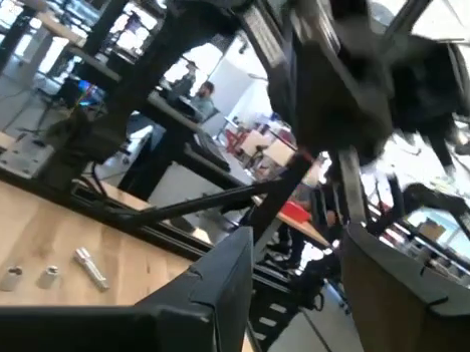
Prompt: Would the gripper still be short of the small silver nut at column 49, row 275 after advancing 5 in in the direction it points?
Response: yes

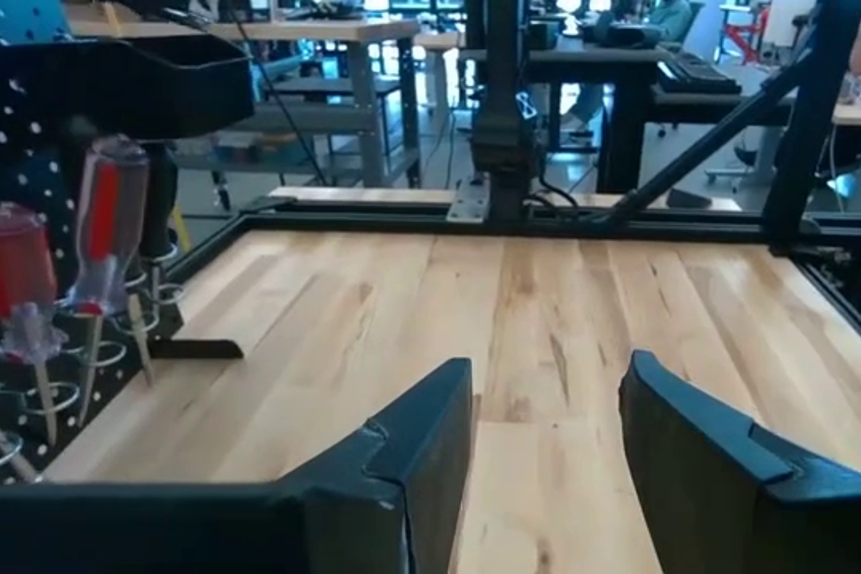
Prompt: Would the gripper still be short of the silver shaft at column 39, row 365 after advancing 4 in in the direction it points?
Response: yes

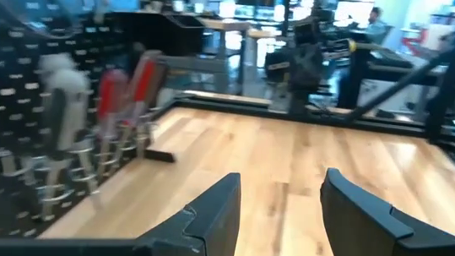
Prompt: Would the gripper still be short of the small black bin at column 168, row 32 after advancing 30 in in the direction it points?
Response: no

